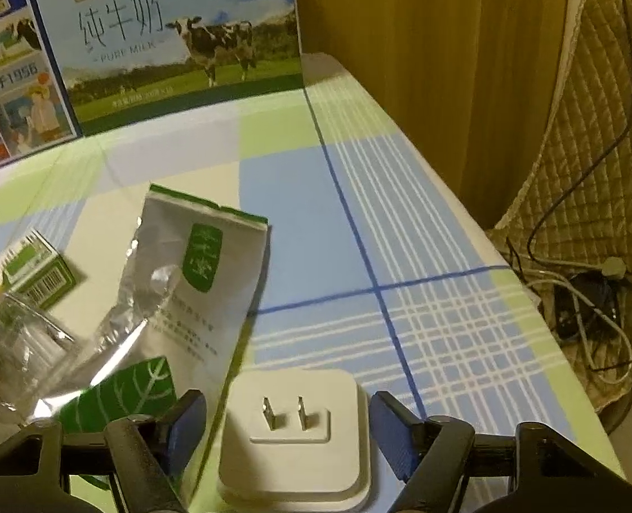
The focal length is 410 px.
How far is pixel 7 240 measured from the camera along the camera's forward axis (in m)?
0.32

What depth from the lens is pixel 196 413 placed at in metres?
0.12

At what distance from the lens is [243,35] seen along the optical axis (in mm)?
416

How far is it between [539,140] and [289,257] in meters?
0.81

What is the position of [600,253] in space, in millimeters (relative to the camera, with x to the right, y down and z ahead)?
(467, -17, 579)

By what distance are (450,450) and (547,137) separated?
759 mm

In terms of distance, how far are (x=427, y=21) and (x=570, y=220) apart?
40.8 centimetres

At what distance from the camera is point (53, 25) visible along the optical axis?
0.35m

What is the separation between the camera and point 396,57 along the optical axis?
2.023ft

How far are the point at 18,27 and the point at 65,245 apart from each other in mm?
282

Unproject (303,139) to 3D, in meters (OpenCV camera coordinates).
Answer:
(-0.010, -0.107, 0.377)

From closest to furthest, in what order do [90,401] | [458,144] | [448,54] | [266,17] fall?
1. [90,401]
2. [266,17]
3. [448,54]
4. [458,144]

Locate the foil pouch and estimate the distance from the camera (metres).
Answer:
(187, 292), 0.194 metres

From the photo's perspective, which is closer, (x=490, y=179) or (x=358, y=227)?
(x=358, y=227)

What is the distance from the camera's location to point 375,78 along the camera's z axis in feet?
2.06

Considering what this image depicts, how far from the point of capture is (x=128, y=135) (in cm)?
43.0

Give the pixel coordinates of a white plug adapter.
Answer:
(293, 443)

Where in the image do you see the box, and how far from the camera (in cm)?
(23,275), 23.1 cm

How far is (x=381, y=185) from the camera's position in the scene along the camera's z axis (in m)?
0.32

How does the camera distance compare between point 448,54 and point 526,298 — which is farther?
point 448,54
